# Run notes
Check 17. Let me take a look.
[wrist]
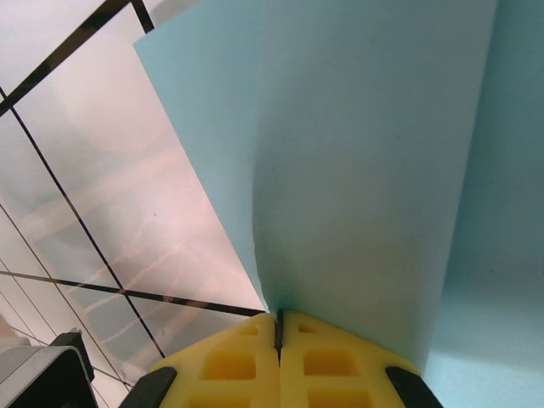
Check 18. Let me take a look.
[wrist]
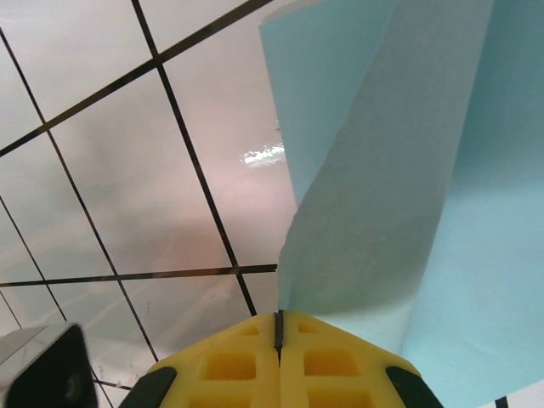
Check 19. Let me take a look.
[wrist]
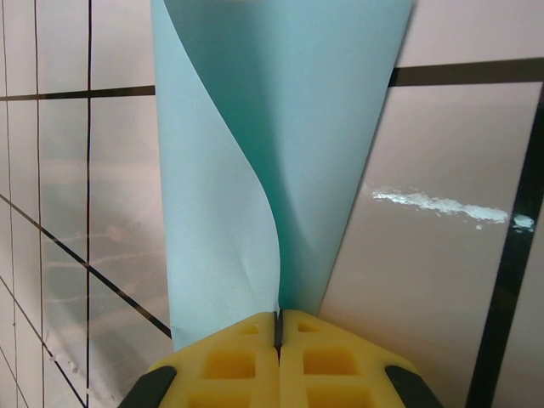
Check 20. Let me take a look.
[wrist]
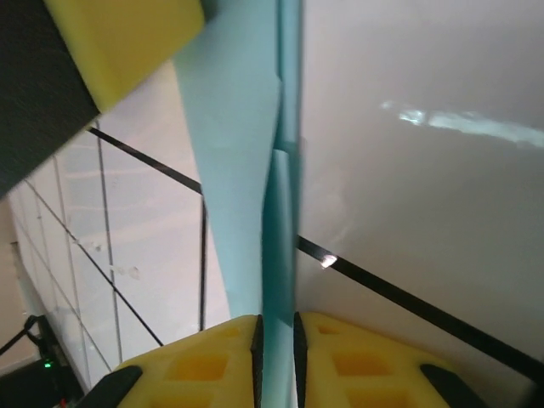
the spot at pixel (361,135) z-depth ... 71 mm
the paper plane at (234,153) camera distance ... 102 mm
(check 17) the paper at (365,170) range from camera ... 65 mm
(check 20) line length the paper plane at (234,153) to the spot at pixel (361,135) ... 44 mm
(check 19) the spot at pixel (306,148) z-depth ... 85 mm
